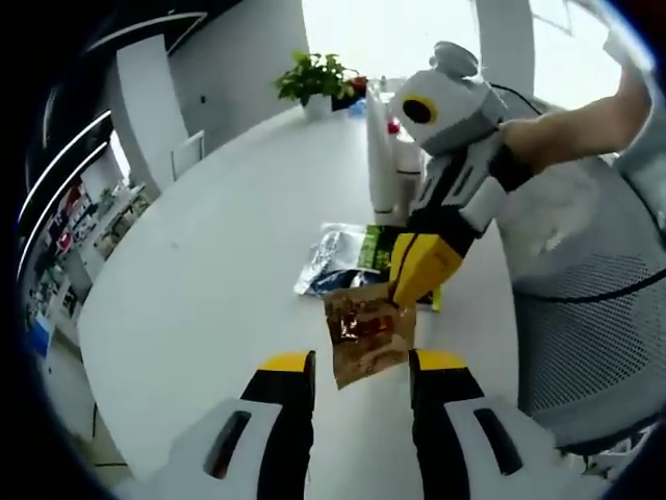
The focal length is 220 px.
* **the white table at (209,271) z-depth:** 29.1 centimeters
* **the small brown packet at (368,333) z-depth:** 12.6 centimeters
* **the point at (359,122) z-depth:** 72.2 centimeters
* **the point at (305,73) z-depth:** 71.5 centimeters
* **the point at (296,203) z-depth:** 37.1 centimeters
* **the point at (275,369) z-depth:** 8.1 centimeters
